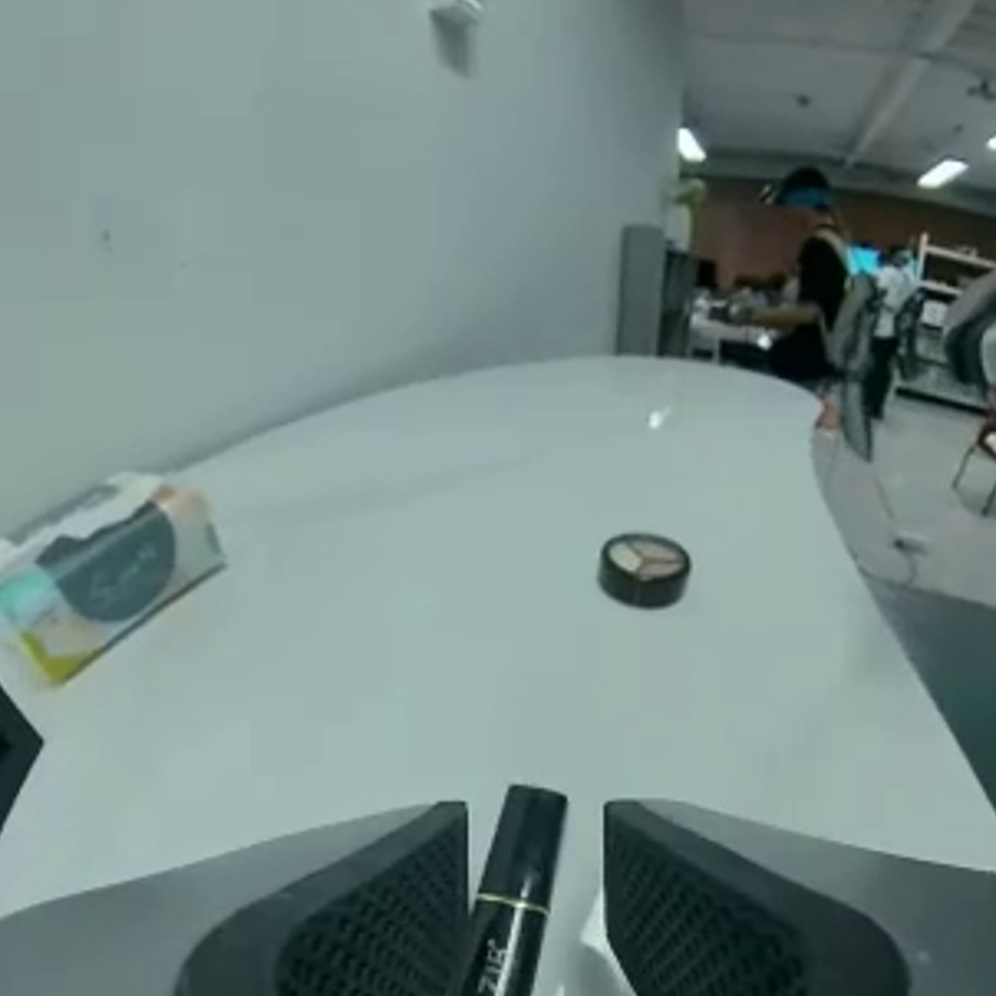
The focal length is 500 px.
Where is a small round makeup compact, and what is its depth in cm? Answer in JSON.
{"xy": [641, 565], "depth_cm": 25.4}
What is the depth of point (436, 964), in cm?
9.5
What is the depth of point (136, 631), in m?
0.223
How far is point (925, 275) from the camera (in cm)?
367.1
